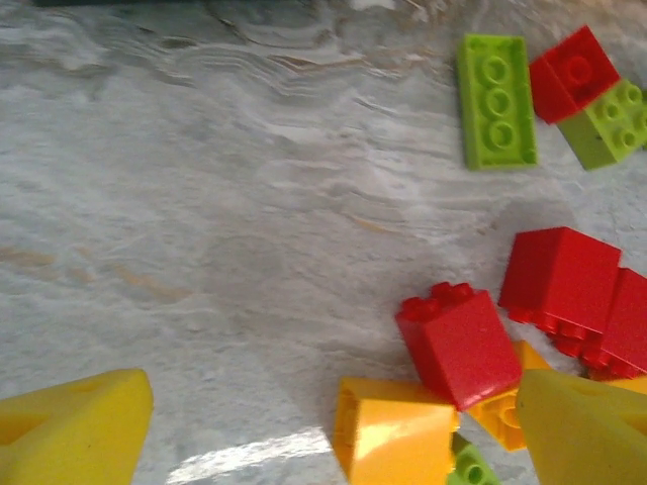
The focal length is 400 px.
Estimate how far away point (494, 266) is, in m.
0.194
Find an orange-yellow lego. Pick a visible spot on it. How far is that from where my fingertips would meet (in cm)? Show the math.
Where the fingertips would meet: pixel (334, 392), depth ≈ 9.3 cm
Orange-yellow lego: pixel (394, 428), depth ≈ 14.6 cm
Ahead = object depth − fingertip depth = 14.6 − 9.3 = 5.3 cm
Right of the fingertips ≈ 2.3 cm
Down from the fingertips ≈ 3.4 cm
Distance = √(ahead² + right² + down²) = √(5.3² + 2.3² + 3.4²) = 6.7 cm
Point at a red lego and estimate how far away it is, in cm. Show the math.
Location: (457, 341)
Opposite edges: (432, 287), (483, 398)
Span in the image = √((483 − 432)² + (398 − 287)²) = 122 px
Real span ≈ 5.0 cm
Distance from the camera = focal length × real span / span in the image = 400 × 5.0 / 122 = 16.4 cm
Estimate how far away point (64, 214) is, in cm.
15.7
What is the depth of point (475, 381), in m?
0.154
